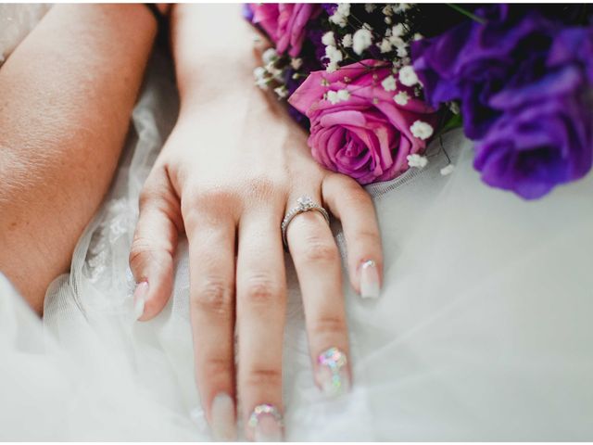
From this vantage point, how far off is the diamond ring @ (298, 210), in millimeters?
313 mm.
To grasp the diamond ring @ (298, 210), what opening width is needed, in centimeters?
Something like 1.7 cm.
